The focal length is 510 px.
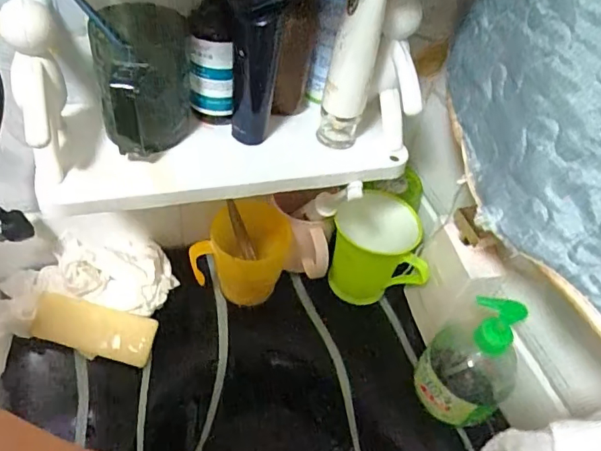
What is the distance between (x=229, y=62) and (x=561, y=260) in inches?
11.42

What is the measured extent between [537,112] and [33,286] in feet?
1.694

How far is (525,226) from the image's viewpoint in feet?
1.255

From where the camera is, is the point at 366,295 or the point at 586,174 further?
the point at 366,295

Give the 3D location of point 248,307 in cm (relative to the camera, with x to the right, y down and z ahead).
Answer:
(-6.3, 9.8, 60.7)

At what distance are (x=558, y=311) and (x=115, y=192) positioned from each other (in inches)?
16.25

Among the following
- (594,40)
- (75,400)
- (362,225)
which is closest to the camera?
(594,40)

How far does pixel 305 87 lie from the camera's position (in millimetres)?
503

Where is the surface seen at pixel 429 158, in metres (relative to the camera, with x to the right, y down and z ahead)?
(0.164, -0.086, 0.663)

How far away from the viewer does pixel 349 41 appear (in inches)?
15.98

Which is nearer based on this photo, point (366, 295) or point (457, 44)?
point (457, 44)

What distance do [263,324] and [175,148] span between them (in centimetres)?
26.1

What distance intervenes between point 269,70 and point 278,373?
349mm

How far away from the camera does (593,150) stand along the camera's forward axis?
0.340 m

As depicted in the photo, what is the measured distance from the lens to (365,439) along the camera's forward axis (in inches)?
22.57

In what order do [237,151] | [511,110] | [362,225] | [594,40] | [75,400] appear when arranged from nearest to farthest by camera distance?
[594,40] → [511,110] → [237,151] → [75,400] → [362,225]

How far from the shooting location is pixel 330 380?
1.976ft

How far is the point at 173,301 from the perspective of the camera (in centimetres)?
58.3

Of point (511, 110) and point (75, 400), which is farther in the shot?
point (75, 400)

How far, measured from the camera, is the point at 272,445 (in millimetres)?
572

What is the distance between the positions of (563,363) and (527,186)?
0.749 feet

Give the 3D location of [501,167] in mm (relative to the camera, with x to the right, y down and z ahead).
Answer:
(151, -44, 397)

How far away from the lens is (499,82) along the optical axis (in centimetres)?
39.7
